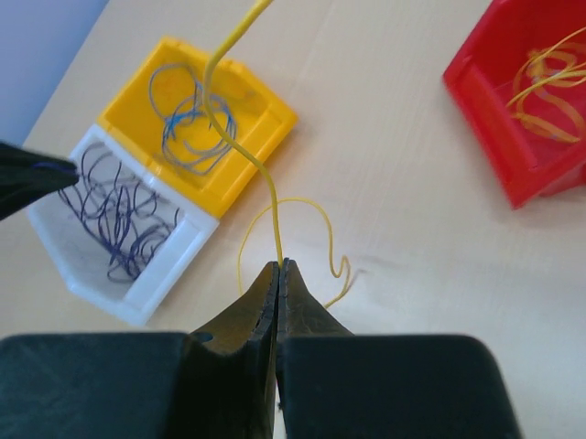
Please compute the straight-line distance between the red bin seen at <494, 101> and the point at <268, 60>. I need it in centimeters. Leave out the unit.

27.1

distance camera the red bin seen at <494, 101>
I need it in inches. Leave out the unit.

9.4

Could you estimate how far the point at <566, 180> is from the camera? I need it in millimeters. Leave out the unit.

209

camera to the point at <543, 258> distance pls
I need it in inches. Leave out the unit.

9.1

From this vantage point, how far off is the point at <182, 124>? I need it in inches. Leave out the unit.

16.9

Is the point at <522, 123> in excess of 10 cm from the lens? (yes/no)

Yes.

